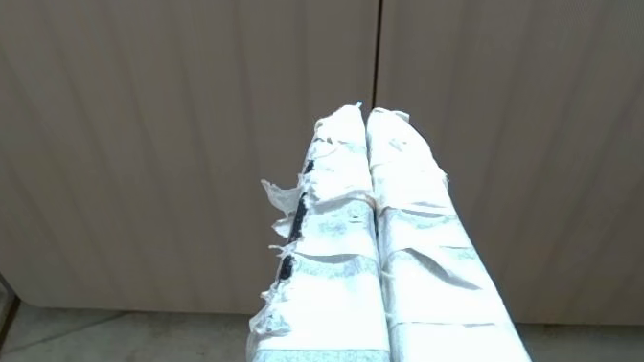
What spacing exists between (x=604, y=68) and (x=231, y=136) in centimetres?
30.2

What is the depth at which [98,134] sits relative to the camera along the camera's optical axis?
1.793 feet

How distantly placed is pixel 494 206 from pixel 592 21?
0.716 feet

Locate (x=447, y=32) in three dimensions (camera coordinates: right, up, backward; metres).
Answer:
(0.090, 0.107, -0.452)

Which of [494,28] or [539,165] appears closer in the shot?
[494,28]

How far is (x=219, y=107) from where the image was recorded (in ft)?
1.70

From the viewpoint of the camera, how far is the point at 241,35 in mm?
459

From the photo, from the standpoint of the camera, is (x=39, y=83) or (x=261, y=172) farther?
(x=261, y=172)

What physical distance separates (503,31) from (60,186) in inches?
16.98

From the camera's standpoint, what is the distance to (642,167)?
0.56 m

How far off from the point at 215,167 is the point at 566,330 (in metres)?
0.54

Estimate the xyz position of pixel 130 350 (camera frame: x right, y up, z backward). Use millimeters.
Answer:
(-252, -224, -825)

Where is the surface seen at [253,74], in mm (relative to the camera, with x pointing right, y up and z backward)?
(-54, 83, -488)

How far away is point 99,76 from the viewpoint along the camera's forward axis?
19.44 inches

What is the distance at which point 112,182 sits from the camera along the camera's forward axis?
0.60 m

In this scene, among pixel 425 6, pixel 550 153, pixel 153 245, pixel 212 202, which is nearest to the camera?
pixel 425 6

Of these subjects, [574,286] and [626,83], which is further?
[574,286]

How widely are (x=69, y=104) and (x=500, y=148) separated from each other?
1.207 ft

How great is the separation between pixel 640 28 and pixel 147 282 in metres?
0.58

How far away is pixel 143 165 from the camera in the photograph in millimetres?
577

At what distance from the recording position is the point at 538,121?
0.52m

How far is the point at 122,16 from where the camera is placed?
0.45 metres

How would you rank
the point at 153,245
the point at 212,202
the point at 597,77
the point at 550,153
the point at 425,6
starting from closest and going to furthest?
1. the point at 425,6
2. the point at 597,77
3. the point at 550,153
4. the point at 212,202
5. the point at 153,245
